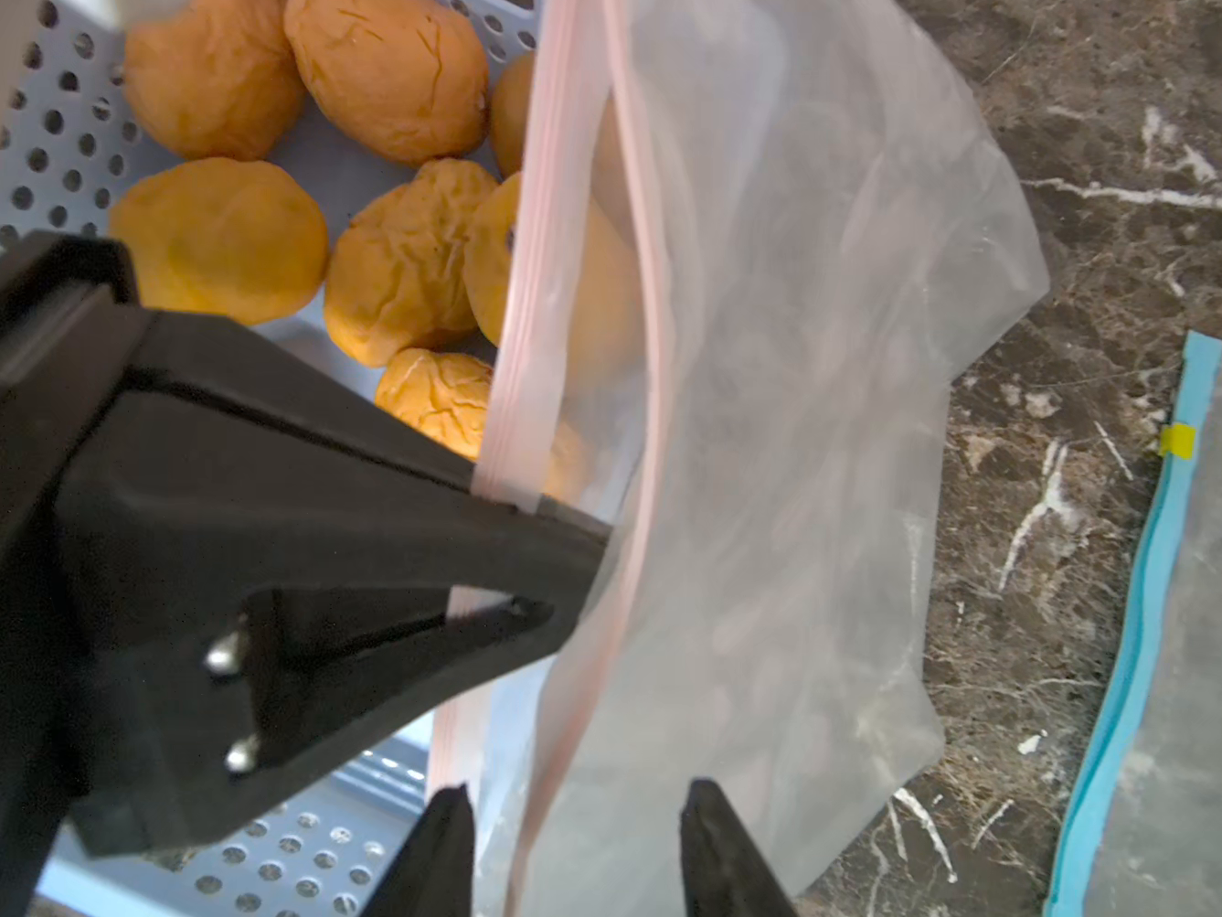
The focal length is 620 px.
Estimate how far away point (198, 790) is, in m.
0.088
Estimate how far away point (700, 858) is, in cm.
8.0
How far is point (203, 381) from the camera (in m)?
0.084
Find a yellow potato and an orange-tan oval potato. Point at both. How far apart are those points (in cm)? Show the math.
Yellow potato: at (398, 303), depth: about 23.5 cm
Orange-tan oval potato: at (391, 55), depth: about 22.5 cm
Difference in the image plane: about 8.2 cm
Depth difference = 23.5 - 22.5 = 1.0 cm
Total distance = sqrt(difference in the image plane^2 + depth difference^2) = sqrt(8.2^2 + 1.0^2) = 8.3 cm
